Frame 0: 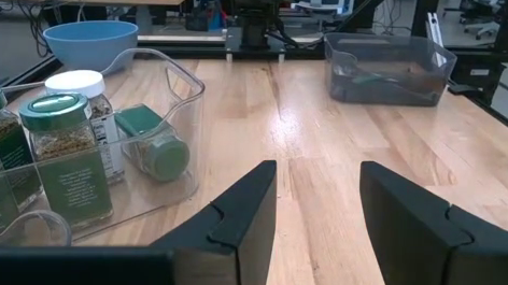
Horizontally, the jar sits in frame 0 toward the left.
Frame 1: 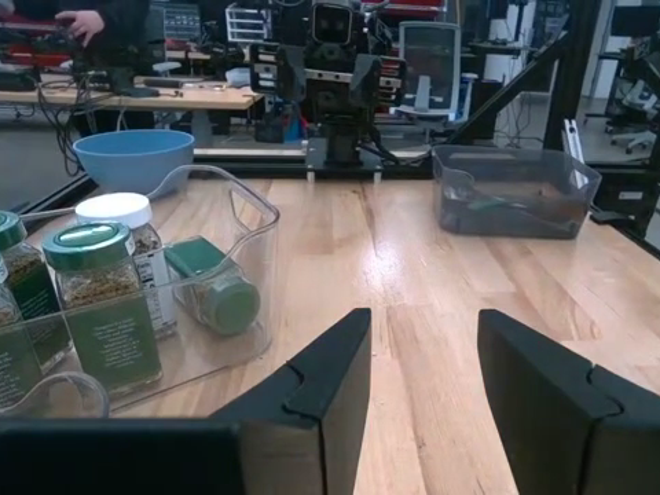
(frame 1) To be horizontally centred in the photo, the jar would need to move right.
